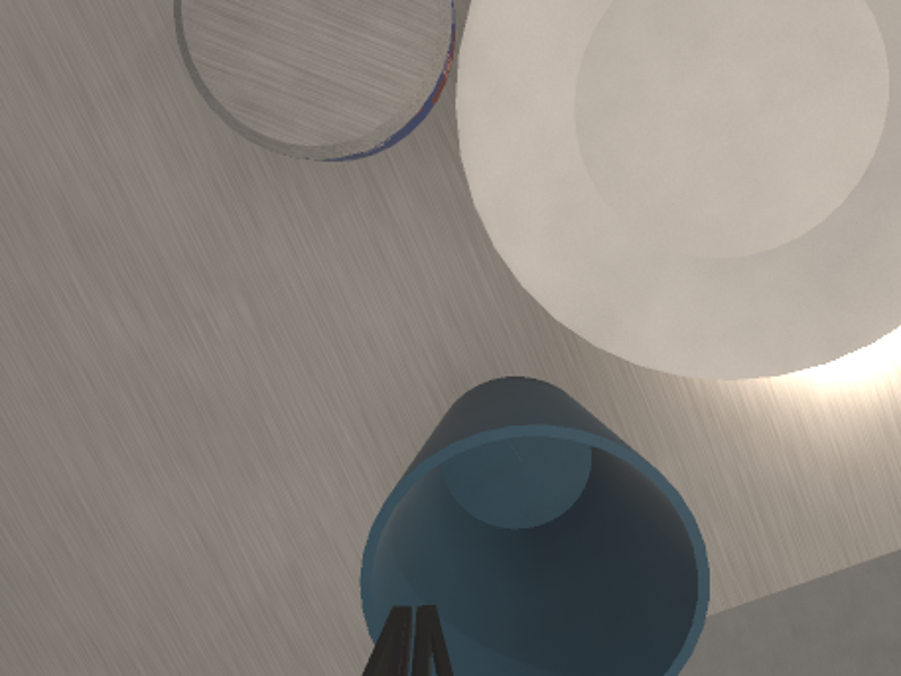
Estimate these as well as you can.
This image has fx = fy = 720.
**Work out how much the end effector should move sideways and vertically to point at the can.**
3.4 cm to the left, 11.8 cm up.

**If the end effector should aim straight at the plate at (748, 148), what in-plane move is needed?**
10.8 cm to the right, 9.1 cm up.

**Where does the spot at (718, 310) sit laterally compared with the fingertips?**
10.0 cm to the right.

